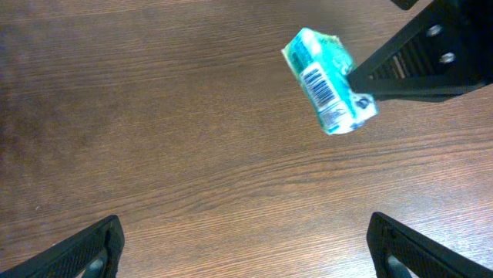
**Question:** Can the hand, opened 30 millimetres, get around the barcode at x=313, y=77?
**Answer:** yes

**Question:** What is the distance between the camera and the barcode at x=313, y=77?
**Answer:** 19.4 centimetres

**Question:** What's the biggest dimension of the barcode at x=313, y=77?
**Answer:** 3.2 centimetres

